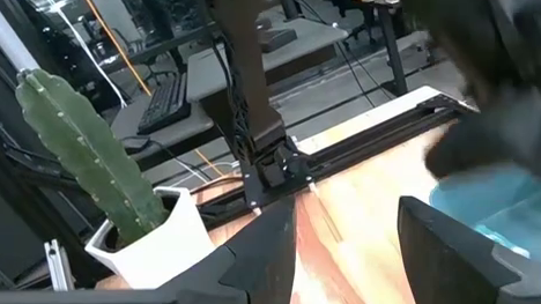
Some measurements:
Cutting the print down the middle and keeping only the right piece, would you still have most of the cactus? no
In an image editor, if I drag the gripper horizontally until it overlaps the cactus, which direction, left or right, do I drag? left
